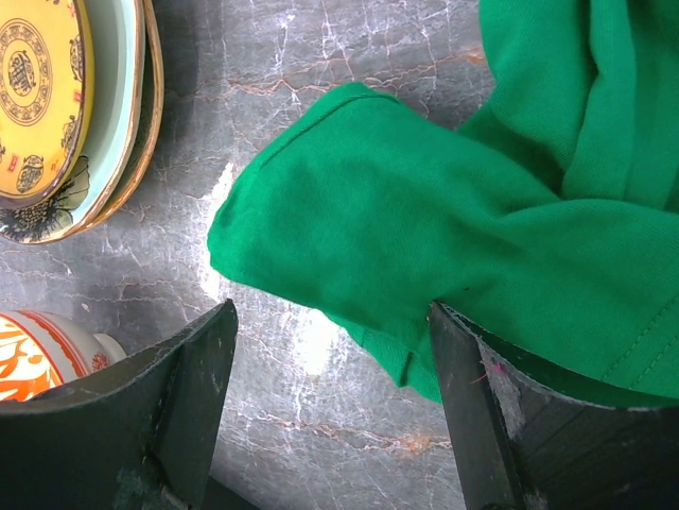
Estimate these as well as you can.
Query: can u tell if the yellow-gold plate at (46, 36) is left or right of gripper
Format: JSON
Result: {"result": "left"}
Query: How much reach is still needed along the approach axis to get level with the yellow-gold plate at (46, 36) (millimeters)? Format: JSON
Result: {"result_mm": 145}
